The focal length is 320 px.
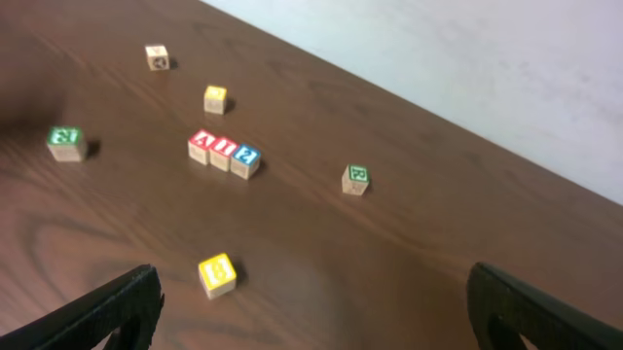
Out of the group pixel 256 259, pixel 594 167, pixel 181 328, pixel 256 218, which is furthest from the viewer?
pixel 594 167

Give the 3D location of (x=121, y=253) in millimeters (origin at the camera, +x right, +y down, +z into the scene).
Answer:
(-203, 87, 340)

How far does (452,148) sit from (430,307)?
323 millimetres

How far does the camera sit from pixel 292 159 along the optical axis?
18.96 inches

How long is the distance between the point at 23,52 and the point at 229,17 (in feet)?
1.275

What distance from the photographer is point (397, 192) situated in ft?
1.597

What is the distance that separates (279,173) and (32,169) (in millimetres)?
303

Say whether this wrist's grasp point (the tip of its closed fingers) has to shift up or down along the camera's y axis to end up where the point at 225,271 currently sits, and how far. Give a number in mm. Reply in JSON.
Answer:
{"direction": "down", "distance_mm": 66}

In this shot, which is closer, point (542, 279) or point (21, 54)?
point (542, 279)

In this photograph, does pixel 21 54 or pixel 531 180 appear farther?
pixel 531 180

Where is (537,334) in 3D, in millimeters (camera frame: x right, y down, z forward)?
(47, 33, 64)

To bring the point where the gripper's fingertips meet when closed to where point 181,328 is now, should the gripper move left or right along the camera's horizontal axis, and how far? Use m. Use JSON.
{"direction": "left", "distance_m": 0.124}

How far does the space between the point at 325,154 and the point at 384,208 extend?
0.126m

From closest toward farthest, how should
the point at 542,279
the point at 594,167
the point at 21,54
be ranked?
the point at 542,279 → the point at 21,54 → the point at 594,167

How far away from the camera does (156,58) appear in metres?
0.528

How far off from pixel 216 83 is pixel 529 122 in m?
0.591

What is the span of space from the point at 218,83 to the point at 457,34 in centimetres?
44.5

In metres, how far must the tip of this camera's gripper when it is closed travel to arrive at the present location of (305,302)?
0.278

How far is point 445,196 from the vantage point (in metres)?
0.505

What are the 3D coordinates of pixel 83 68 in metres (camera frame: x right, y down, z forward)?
(-0.365, -0.170, 0.507)

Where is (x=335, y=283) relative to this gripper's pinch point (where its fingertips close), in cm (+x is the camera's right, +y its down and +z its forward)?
(3.2, 9.5, 27.7)

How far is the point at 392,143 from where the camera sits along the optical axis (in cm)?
56.1

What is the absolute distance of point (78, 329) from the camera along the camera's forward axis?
6.6 centimetres

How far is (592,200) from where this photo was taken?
58.3 cm

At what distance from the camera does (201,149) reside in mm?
424

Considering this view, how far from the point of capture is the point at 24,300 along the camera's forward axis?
0.964 ft

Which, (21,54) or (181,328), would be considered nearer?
(181,328)
